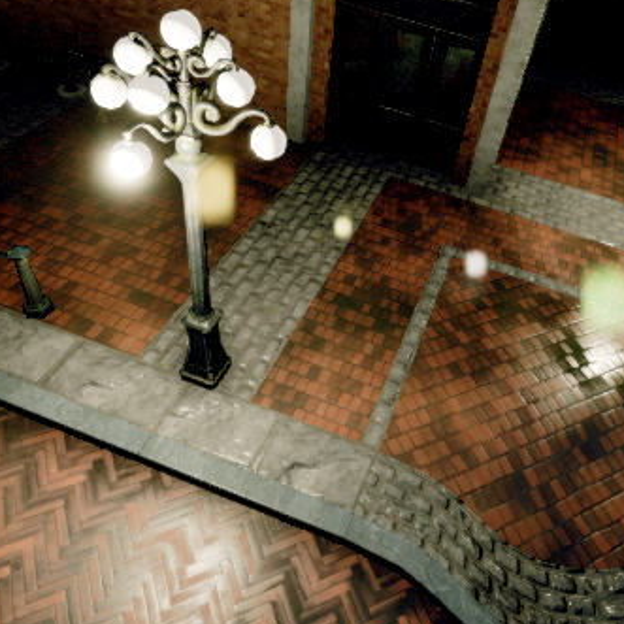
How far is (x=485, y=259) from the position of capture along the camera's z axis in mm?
7934

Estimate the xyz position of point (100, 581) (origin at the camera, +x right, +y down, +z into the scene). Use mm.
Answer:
(-1605, 2079, 5325)

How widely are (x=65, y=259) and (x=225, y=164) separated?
2656 mm

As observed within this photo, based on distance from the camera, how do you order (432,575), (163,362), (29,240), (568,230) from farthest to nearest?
(568,230) > (29,240) > (163,362) > (432,575)

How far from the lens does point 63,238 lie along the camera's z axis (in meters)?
7.75

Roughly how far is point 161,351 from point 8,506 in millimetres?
1812

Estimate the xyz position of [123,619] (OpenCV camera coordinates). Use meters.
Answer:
(-1.38, 2.29, 5.15)

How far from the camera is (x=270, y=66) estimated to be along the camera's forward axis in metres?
8.91

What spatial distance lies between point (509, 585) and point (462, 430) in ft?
4.76

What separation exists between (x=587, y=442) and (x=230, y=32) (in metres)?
7.35

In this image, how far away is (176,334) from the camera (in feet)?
22.4

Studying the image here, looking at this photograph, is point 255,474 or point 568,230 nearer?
point 255,474

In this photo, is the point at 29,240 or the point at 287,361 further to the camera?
the point at 29,240

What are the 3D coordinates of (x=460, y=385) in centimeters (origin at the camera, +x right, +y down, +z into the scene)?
(164, 79, 654)

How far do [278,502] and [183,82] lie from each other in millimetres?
3593

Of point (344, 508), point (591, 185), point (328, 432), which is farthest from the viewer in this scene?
point (591, 185)

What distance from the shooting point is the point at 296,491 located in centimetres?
569

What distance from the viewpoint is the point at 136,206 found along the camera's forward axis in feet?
27.1

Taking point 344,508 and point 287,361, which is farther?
point 287,361

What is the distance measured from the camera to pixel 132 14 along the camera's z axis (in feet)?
30.5

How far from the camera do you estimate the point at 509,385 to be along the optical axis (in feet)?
21.5

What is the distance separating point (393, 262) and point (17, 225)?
4.61 metres

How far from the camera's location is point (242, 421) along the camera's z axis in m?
6.15
